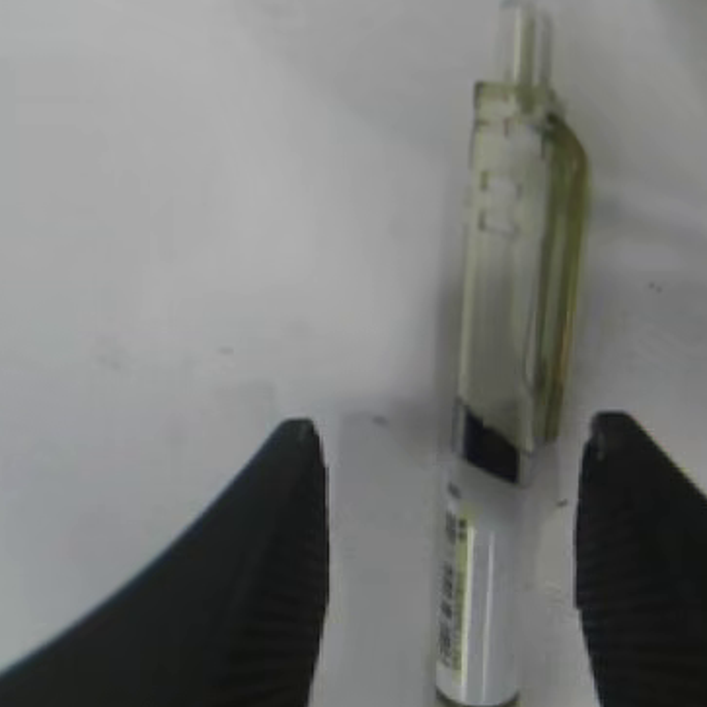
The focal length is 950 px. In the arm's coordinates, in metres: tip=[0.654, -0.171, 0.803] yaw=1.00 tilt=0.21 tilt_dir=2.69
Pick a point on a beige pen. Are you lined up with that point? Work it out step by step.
Beige pen: pixel (511, 398)
Spot straight below the gripper: (446, 422)
Gap right in the image ≈ 0.009 m
Gap up in the image ≈ 0.005 m
Image right, in the arm's axes = (cos(yaw), sin(yaw)) = (cos(1.00), sin(1.00)) = (0.540, 0.841)
Image up, in the arm's axes = (-sin(yaw), cos(yaw)) = (-0.841, 0.540)
Move = gap right * image right + gap up * image up = 0.009 * (0.540, 0.841) + 0.005 * (-0.841, 0.540) = (0.001, 0.010) m
New position = tip + move = (0.654, -0.171) + (0.001, 0.010) = (0.655, -0.161) m
Length of the move = sqrt(0.001^2 + 0.010^2) = 0.010 m
Lined up (within 0.02 m)? 0.010 < 0.02, so yes
